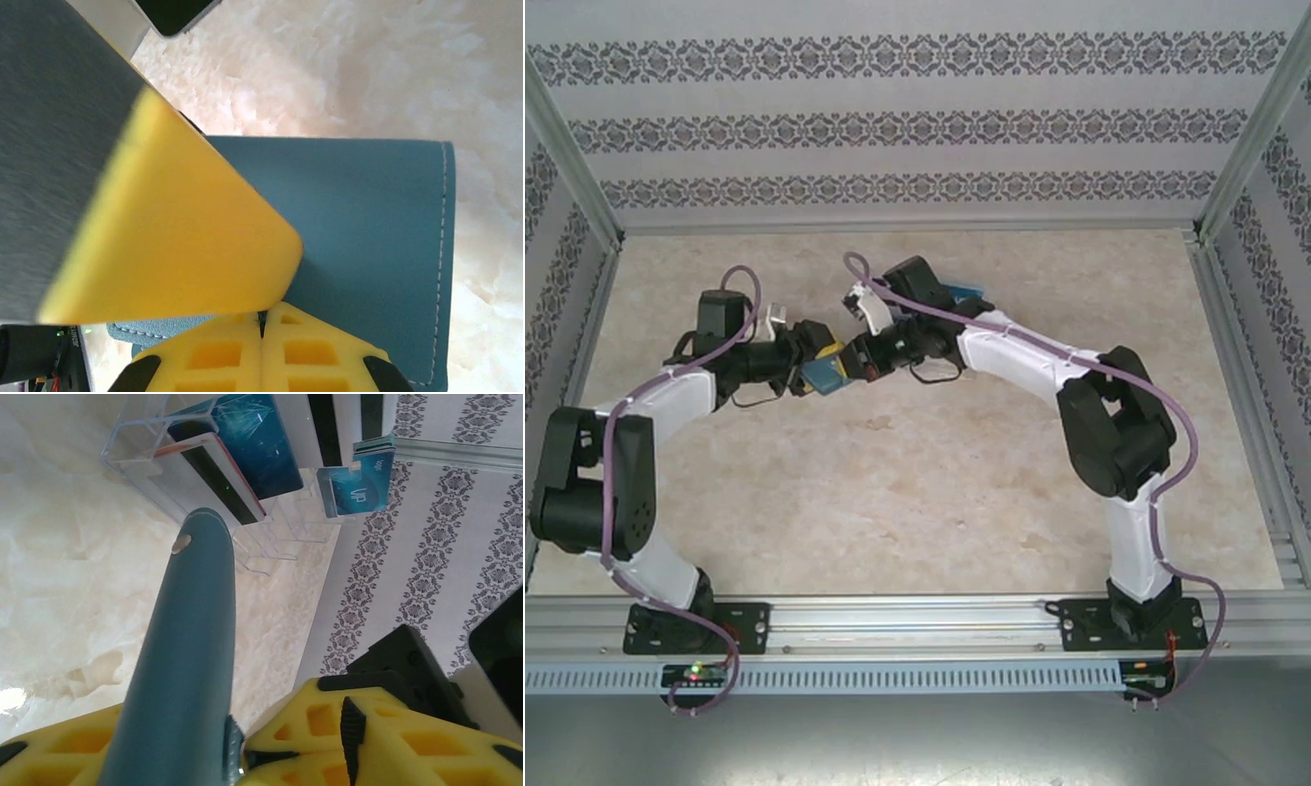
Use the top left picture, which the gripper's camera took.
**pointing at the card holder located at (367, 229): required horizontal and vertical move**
1.2 inches to the right; 0.9 inches up

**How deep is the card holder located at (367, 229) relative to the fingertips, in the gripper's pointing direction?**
around 0.6 inches

